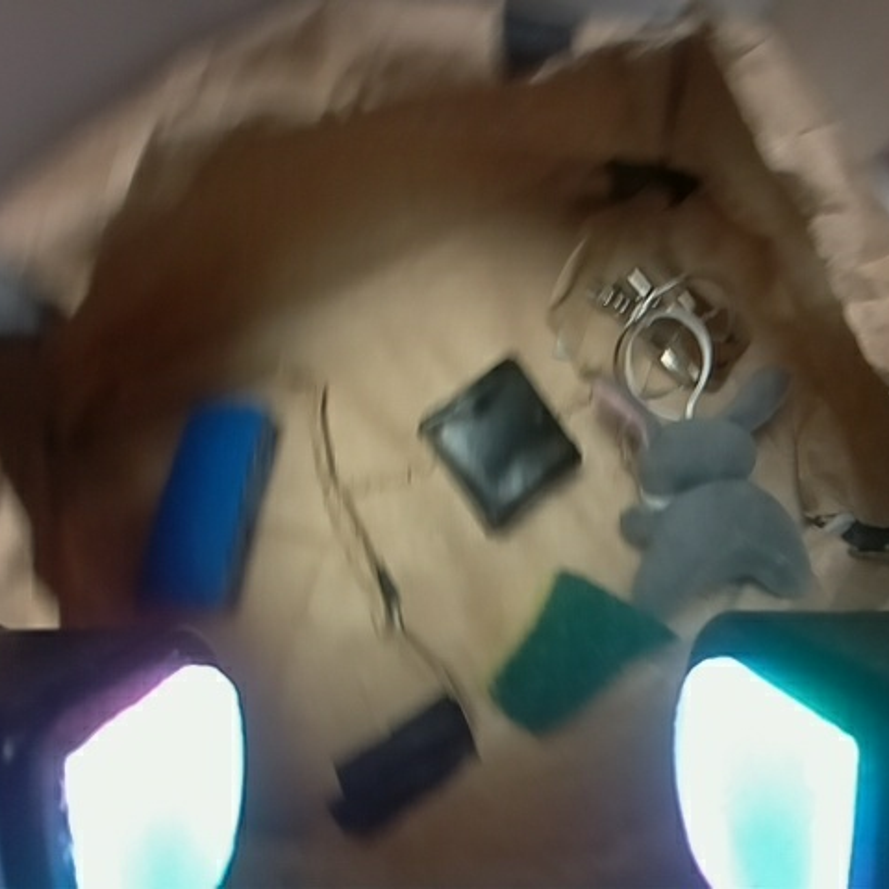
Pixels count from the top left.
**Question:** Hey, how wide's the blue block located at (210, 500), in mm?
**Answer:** 33 mm

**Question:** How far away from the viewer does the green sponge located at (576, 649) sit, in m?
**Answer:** 0.198 m

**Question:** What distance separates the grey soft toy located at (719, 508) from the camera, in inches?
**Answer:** 7.5 in

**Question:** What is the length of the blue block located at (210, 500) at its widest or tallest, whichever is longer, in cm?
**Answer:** 7.6 cm

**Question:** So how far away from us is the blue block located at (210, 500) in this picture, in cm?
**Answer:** 21.0 cm

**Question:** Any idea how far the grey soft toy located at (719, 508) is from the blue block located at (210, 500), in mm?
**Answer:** 169 mm

